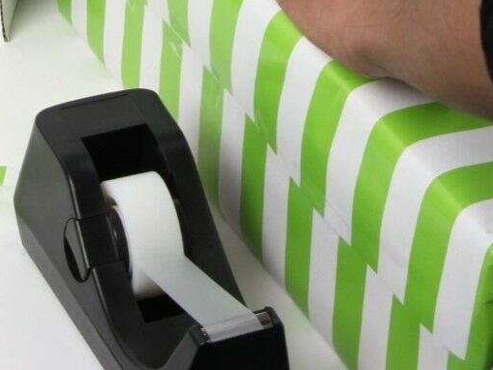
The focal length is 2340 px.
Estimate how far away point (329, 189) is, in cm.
122.3
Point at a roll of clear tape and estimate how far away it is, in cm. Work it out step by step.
Pixel: (169, 257)
Edges: (113, 180), (228, 336)
Size in the image = √((228 − 113)² + (336 − 180)²) = 194 px
Physical size ≈ 10.3 cm
Distance from the camera = focal length × physical size / size in the image = 2340 × 10.3 / 194 = 124.2 cm
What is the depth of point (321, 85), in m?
1.219
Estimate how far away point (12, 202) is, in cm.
134.8
